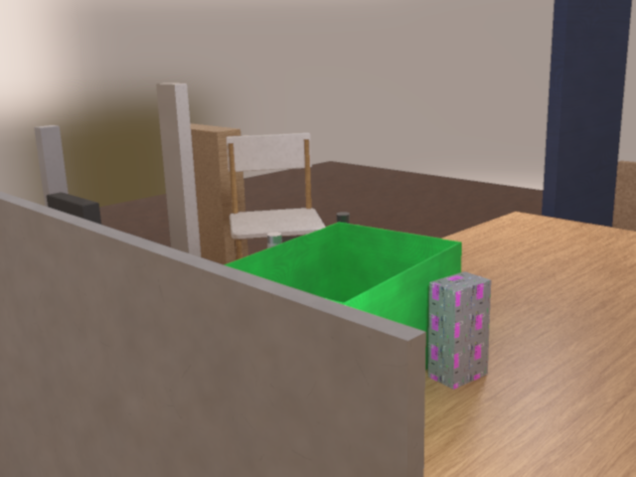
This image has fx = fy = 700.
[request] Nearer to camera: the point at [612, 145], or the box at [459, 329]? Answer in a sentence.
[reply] The box at [459, 329] is closer.
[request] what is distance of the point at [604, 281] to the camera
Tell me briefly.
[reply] 1.77m.
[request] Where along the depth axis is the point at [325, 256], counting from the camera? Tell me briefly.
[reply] About 1.53m.
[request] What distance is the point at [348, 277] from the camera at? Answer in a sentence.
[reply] That's 1.57m.
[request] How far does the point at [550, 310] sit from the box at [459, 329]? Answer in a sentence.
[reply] My estimate is 0.46m.
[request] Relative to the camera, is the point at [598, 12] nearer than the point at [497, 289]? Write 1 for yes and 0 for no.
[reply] 0
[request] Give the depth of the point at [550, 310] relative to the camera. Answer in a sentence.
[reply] That's 1.60m.
